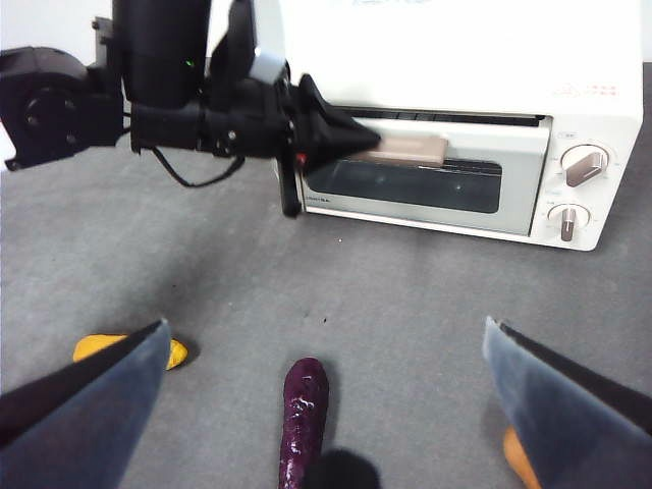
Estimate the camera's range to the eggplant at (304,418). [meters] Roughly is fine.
Looks like 0.43m.
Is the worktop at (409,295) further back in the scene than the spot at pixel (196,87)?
yep
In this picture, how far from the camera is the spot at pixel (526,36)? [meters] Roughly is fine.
The depth is 0.44m.
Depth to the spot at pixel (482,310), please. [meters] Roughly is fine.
0.50m or so.
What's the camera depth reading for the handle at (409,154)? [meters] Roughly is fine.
It's about 0.40m away.
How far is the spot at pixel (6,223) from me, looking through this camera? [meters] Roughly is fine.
I'd say 0.74m.
